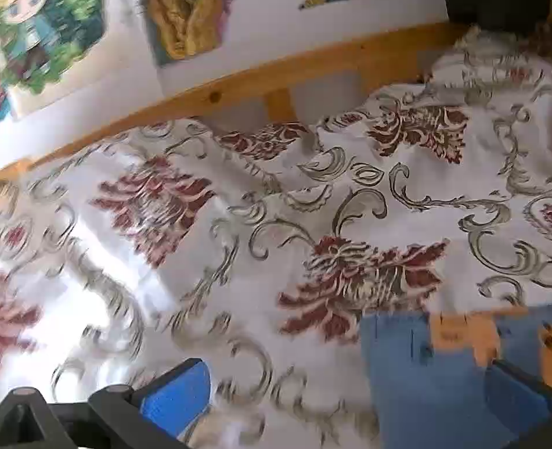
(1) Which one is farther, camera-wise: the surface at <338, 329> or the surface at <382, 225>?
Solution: the surface at <382, 225>
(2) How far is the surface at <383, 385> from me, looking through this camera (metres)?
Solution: 0.22 metres
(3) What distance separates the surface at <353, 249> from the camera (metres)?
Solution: 0.45 metres
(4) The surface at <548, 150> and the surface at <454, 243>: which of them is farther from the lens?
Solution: the surface at <548, 150>
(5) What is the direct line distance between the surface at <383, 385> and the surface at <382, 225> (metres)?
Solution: 0.28 metres
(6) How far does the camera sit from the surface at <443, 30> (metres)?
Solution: 0.77 metres
